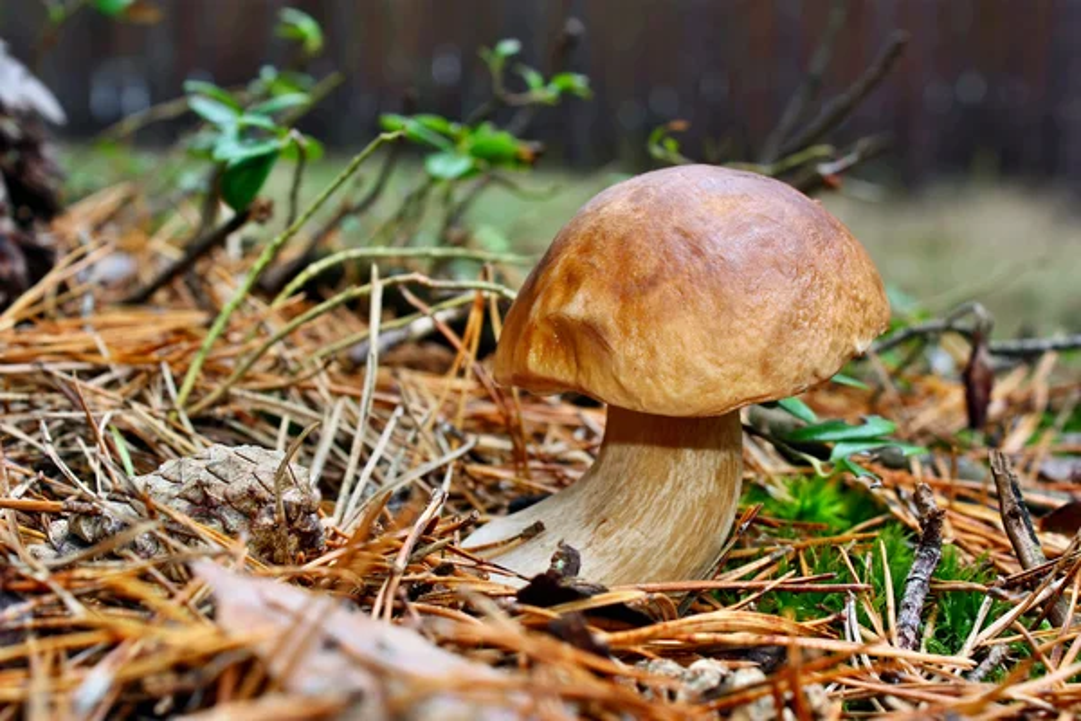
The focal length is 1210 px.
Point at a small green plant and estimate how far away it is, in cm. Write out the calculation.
Location: (483, 132)
Edges: (424, 163), (577, 73)
Span in the image = sqrt((577 - 424)^2 + (163 - 73)^2) = 178 px
Physical span ≈ 5.1 cm
Depth = focal length * physical span / span in the image = 1210 * 5.1 / 178 = 34.7 cm
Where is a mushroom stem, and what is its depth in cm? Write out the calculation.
Location: (635, 503)
Edges: (494, 561), (739, 460)
Span in the image = sqrt((739 - 494)^2 + (561 - 460)^2) = 265 px
Physical span ≈ 6.1 cm
Depth = focal length * physical span / span in the image = 1210 * 6.1 / 265 = 27.9 cm
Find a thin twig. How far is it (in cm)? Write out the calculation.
Location: (327, 309)
Edges: (190, 413), (496, 283)
Span in the image = sqrt((496 - 190)^2 + (413 - 283)^2) = 332 px
Physical span ≈ 8.7 cm
Depth = focal length * physical span / span in the image = 1210 * 8.7 / 332 = 31.7 cm
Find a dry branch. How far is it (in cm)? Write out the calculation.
Location: (1022, 527)
Edges: (991, 451), (1062, 626)
Span in the image = sqrt((1062 - 991)^2 + (626 - 451)^2) = 189 px
Physical span ≈ 4.3 cm
Depth = focal length * physical span / span in the image = 1210 * 4.3 / 189 = 27.5 cm
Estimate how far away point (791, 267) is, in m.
0.247
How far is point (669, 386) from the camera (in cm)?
24.3
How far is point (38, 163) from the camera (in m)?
0.430
